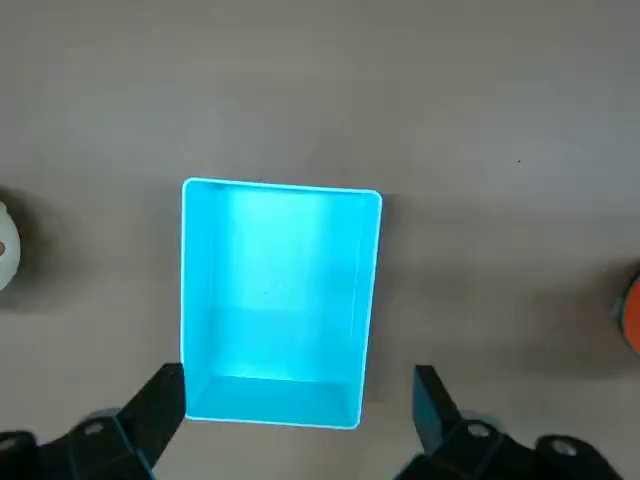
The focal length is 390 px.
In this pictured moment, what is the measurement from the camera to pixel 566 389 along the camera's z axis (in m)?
0.629

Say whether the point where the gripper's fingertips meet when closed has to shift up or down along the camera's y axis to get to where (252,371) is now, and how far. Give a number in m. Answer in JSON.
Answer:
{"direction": "down", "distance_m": 0.150}

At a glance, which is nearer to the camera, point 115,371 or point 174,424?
point 174,424

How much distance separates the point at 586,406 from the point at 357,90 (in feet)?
2.056

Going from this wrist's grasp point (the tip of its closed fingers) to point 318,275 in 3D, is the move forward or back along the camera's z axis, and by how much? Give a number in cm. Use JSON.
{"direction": "forward", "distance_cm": 43.6}

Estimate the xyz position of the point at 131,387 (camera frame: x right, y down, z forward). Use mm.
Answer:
(-307, 229, 622)

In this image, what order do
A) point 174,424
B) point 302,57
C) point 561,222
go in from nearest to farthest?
point 174,424 < point 302,57 < point 561,222

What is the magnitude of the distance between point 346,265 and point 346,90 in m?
0.253

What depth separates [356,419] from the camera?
1.729ft

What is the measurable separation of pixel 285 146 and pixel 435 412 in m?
0.496

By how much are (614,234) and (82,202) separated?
2.631 feet

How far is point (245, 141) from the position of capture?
557mm

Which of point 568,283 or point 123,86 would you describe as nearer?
point 123,86

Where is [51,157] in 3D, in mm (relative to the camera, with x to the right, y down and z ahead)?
(-393, -128, 559)

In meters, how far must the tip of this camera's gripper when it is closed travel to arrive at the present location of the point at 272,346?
0.473

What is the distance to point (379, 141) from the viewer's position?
0.559 metres

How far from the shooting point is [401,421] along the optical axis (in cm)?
63.6

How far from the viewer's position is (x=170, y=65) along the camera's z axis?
0.539 meters

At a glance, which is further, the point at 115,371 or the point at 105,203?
the point at 115,371

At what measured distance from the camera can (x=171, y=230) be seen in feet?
1.898

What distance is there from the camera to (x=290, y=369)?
61.8 cm

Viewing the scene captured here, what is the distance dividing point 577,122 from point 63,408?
0.911 metres

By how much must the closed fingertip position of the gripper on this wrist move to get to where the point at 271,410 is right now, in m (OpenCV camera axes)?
(-0.063, 0.183, 0.391)

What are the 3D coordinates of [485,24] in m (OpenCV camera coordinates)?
(0.227, -0.307, 0.533)

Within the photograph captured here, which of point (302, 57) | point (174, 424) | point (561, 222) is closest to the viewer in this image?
point (174, 424)

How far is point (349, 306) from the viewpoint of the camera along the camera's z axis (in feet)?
1.970

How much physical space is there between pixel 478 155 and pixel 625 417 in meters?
0.505
